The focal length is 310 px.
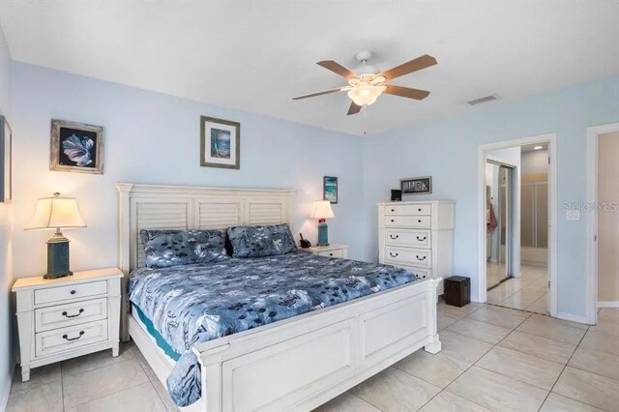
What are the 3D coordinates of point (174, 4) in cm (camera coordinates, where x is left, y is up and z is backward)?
(86, 128, -197)

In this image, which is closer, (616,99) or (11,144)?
(11,144)

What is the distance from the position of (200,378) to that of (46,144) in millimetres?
2631

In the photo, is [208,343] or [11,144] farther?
[11,144]

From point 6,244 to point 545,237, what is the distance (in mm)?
7995

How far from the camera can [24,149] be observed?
2.67 m

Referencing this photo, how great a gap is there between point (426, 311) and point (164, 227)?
269cm

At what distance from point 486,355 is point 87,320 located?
3.32 meters

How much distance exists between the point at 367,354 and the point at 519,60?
2801mm

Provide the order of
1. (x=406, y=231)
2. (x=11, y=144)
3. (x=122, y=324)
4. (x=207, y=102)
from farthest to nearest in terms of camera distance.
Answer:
(x=406, y=231)
(x=207, y=102)
(x=122, y=324)
(x=11, y=144)

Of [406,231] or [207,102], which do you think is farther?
[406,231]

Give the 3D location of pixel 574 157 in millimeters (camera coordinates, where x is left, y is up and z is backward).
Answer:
(-2874, 531, -3385)

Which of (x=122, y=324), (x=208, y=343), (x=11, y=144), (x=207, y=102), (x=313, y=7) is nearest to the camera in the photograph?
(x=208, y=343)

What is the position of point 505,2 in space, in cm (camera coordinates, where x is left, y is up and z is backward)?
(-125, 130, -199)

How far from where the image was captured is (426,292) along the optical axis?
2.68 m

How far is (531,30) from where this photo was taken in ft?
7.51

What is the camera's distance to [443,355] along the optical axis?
8.64 feet

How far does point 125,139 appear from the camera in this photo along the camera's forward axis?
3158mm

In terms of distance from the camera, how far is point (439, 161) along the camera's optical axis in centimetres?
454

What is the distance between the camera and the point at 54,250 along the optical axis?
2.55 metres

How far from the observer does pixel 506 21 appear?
7.18 ft

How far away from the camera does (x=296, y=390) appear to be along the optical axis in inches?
69.4

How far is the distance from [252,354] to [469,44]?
2702 mm
